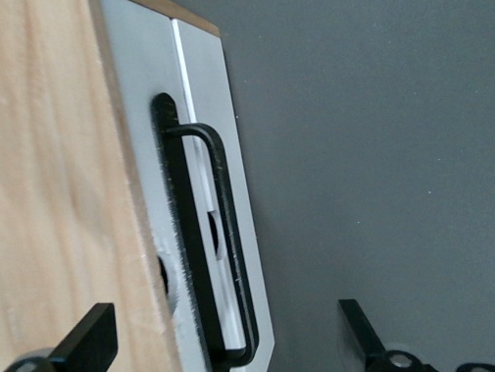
**Give me the width of the black handle near (223, 358), please. No need to be exact. Write numbers in words.**
Four centimetres

**Quick one: depth of the black handle near (223, 358)? No need to be exact. Write numbers in words.**
Twenty-six centimetres

**How long is the black handle near (223, 358) at its longest point? No need to be exact. Write numbers in words.**
Seventeen centimetres

